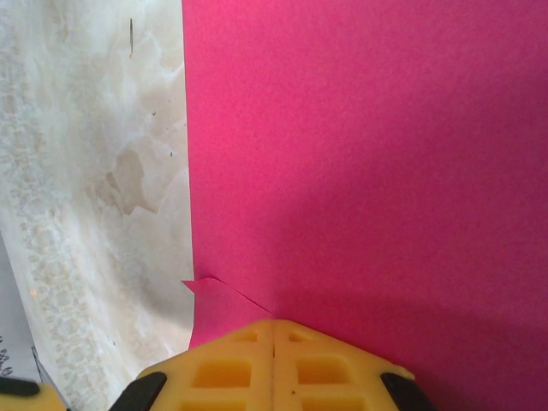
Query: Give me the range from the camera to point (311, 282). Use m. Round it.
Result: about 0.08 m
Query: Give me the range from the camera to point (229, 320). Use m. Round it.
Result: about 0.11 m
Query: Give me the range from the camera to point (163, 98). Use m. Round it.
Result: about 0.11 m
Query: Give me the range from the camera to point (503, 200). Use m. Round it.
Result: about 0.05 m
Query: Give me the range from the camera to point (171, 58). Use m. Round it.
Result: about 0.10 m
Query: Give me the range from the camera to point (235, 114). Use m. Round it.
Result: about 0.08 m
